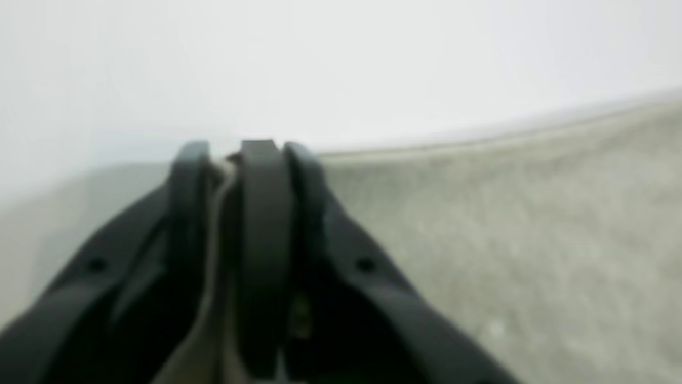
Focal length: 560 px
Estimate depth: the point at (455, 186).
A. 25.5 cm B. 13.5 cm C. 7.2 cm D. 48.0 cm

B.

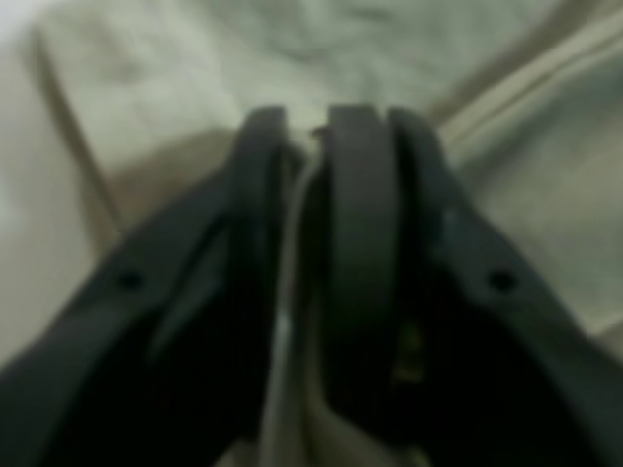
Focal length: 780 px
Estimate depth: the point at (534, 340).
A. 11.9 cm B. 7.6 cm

B.

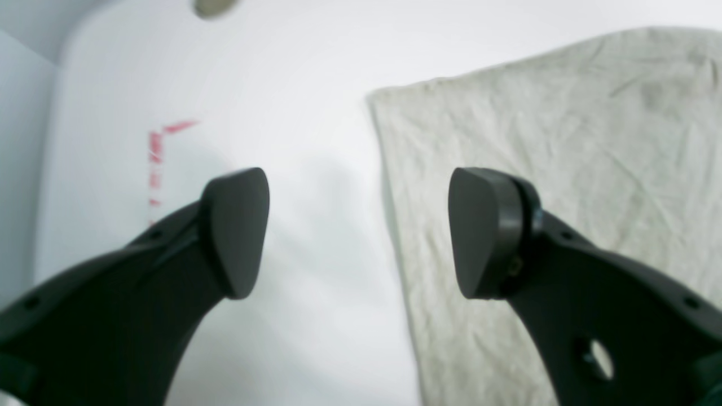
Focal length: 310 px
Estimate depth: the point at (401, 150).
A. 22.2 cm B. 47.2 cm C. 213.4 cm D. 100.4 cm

A.

